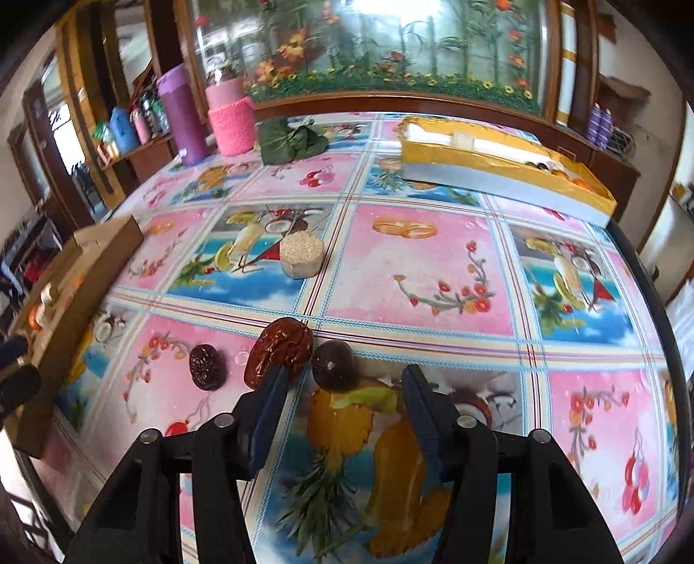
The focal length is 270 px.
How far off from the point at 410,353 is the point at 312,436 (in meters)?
0.069

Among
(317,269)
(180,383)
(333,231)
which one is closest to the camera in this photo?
(180,383)

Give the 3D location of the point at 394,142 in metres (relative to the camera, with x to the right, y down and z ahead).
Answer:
(0.082, -0.248, 0.363)

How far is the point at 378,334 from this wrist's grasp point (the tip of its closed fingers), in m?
0.035

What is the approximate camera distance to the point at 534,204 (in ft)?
0.766

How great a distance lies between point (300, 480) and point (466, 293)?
151mm

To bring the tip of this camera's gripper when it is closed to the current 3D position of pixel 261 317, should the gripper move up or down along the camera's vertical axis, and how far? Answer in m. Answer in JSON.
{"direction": "up", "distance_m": 0.024}

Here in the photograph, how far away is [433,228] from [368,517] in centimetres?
21.0

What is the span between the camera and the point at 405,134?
31.4 cm

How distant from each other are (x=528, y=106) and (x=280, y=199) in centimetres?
134.1

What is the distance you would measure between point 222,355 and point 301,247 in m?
0.088

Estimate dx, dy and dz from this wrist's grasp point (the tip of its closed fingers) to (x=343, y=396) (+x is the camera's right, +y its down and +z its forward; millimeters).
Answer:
(-1, 14, 3)

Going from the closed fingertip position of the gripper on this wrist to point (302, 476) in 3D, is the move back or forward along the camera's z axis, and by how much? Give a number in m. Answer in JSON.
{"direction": "back", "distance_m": 0.024}

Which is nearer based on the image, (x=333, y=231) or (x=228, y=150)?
(x=333, y=231)

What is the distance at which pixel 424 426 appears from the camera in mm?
83

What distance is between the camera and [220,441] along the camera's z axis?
65 millimetres

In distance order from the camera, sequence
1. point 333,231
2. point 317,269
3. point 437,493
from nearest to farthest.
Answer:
point 437,493 < point 317,269 < point 333,231

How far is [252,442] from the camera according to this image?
0.229 feet

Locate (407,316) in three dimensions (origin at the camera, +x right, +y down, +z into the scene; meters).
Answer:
(0.039, 0.010, 0.160)

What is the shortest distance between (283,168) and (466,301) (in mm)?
292

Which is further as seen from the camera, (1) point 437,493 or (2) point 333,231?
(2) point 333,231

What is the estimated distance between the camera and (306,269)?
0.584 feet

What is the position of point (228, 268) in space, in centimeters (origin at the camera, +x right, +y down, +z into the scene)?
(-9.3, -2.5, 20.3)

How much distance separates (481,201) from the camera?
23.9cm

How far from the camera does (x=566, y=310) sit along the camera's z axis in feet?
0.483

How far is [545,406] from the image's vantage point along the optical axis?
0.110 meters

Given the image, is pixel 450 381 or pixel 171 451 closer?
pixel 171 451
